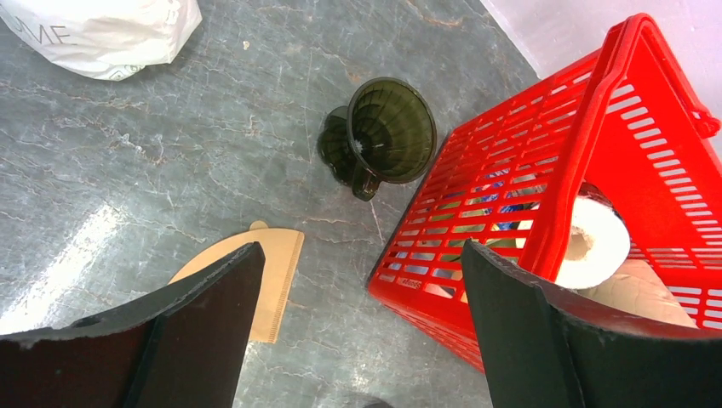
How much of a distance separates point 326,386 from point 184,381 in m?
0.34

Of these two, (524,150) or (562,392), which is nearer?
(562,392)

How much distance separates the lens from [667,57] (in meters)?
0.32

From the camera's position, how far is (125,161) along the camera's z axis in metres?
0.32

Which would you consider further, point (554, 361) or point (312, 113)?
point (312, 113)

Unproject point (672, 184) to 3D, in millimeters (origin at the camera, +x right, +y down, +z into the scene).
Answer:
(351, -23, 418)

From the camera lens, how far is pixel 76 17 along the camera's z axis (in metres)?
0.23

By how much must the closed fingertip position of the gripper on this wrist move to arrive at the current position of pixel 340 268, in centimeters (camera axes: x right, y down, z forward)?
(-2.7, 5.2, 26.1)

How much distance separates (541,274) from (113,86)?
36.6cm

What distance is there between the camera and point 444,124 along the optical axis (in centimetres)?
50.4

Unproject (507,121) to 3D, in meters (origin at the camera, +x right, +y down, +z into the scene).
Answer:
(0.145, -0.086, 0.377)

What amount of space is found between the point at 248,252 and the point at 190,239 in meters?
0.24

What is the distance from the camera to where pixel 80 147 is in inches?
11.81

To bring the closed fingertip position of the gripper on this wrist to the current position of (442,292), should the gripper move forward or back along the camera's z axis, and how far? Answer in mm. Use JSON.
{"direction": "forward", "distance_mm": 154}

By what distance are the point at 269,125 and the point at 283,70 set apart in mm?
65

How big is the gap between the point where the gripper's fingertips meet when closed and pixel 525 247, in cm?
13.5

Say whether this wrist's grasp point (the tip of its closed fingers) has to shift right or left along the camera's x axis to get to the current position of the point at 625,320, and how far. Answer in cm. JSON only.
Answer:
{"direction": "right", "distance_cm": 5.4}

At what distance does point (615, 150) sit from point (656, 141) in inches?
1.53

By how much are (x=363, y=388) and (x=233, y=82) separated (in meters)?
0.36

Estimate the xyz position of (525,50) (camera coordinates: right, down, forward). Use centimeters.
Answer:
(26.3, -25.6, 60.5)

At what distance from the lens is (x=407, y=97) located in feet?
1.25

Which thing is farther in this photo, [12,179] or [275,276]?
[275,276]

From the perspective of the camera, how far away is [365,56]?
1.476ft

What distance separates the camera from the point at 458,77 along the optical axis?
0.53 meters

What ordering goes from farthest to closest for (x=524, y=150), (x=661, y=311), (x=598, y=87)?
(x=661, y=311) → (x=524, y=150) → (x=598, y=87)

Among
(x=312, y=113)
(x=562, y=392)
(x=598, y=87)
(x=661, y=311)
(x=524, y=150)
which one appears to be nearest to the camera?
(x=562, y=392)

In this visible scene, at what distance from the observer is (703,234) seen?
45.6cm
